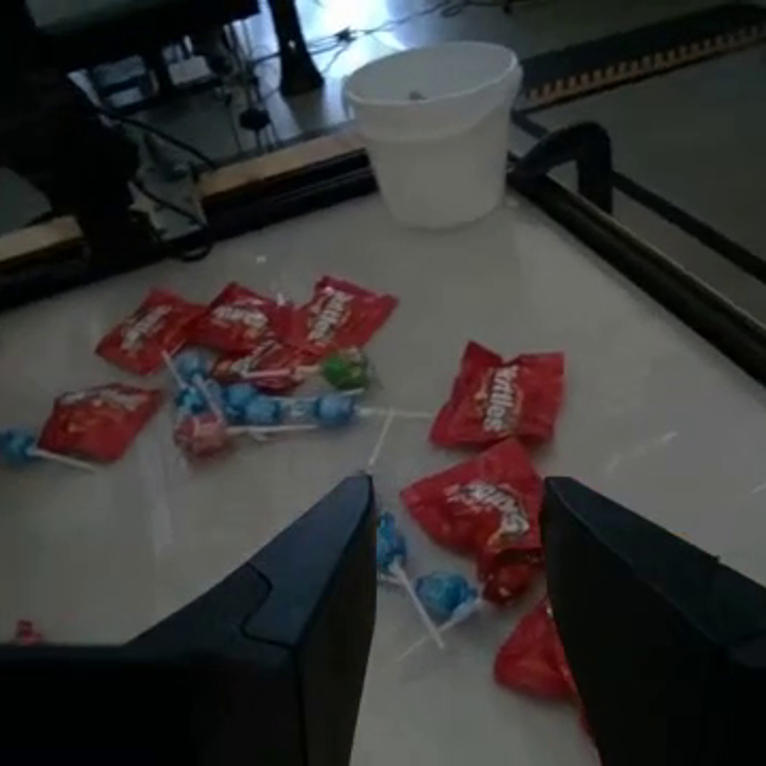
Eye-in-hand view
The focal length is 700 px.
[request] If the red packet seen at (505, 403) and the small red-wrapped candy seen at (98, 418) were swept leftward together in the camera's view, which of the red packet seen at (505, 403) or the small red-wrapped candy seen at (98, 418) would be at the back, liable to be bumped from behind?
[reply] The red packet
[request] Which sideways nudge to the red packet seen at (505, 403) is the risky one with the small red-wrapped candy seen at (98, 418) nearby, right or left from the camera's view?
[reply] Left
